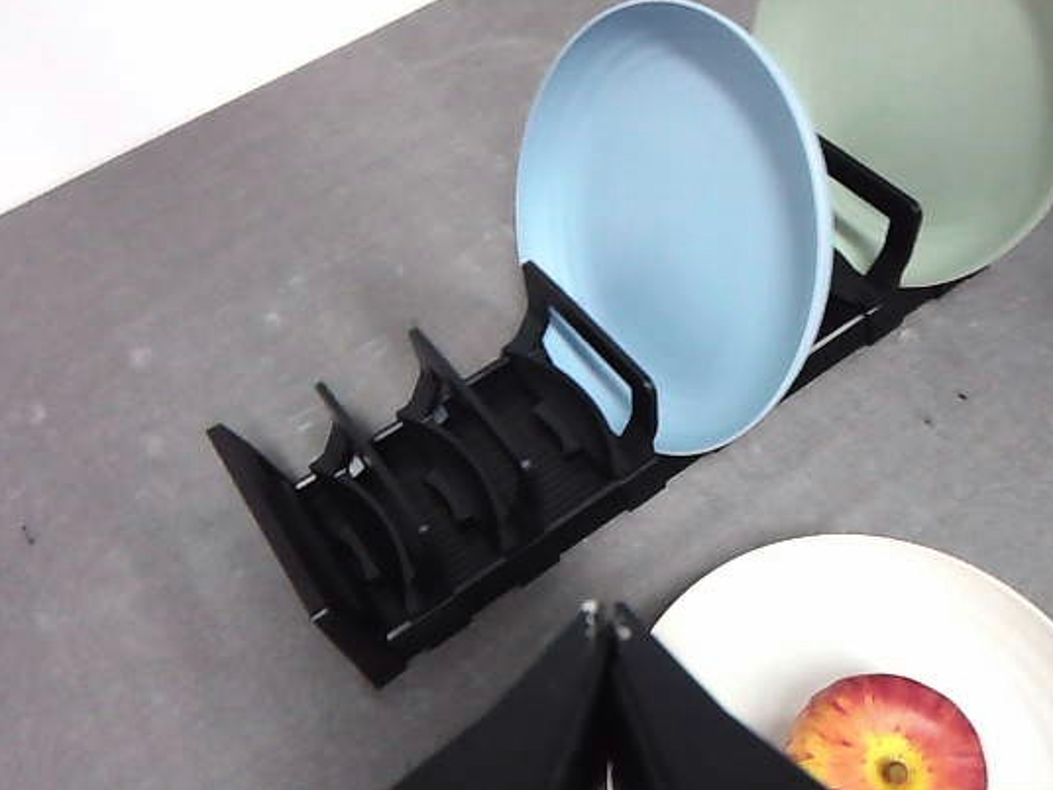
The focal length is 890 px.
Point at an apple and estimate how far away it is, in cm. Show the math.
Location: (881, 737)
Edges: (788, 738), (979, 738)
Apparent size = 979 - 788 = 191 px
True size ~ 6.4 cm
Depth = focal length * true size / apparent size = 890 * 6.4 / 191 = 29.8 cm
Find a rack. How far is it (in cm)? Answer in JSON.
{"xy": [384, 525], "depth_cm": 43.0}
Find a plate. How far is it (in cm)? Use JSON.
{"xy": [676, 207], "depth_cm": 42.5}
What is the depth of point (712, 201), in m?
0.404
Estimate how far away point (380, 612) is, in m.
0.411
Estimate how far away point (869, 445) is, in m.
0.454
